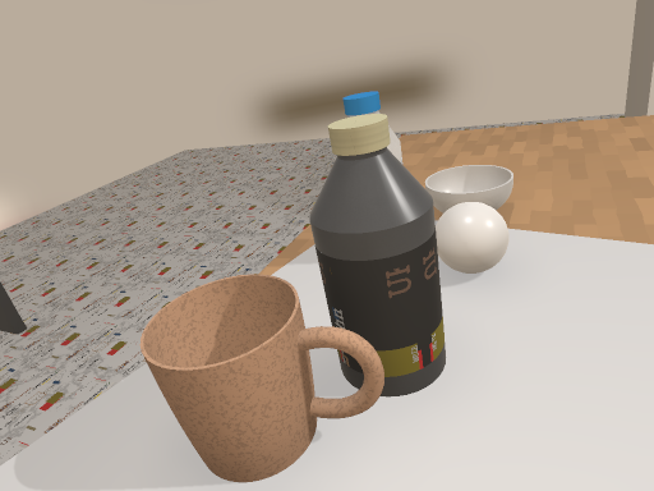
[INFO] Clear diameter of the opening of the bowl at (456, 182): 3.2 inches
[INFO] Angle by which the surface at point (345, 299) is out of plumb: 0 degrees
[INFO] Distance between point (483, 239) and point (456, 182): 7.4 inches
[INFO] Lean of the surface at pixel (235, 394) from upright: 2 degrees
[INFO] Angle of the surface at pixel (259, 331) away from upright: 4 degrees
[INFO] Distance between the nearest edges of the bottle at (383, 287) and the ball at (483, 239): 2.4 inches
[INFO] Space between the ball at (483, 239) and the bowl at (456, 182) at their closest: 2.1 inches
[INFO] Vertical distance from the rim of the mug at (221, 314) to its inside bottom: 2.9 inches
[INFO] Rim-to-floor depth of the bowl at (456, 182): 1.1 inches
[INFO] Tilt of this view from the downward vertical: 65 degrees
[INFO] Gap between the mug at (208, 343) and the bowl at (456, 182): 9.4 inches
